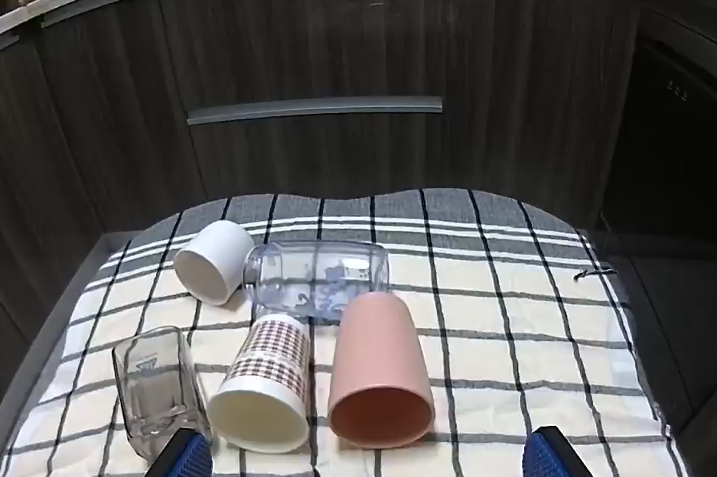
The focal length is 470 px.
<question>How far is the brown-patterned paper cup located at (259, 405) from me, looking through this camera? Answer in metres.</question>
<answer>0.311 m.</answer>
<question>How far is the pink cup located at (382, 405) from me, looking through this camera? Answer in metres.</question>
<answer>0.346 m.</answer>
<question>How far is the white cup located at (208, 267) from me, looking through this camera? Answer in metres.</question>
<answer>0.420 m.</answer>
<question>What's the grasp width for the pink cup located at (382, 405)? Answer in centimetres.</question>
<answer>6.4 cm.</answer>
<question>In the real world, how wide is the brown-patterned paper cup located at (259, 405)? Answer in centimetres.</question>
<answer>6.1 cm.</answer>
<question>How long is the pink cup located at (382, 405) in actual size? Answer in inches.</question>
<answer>4.7 in.</answer>
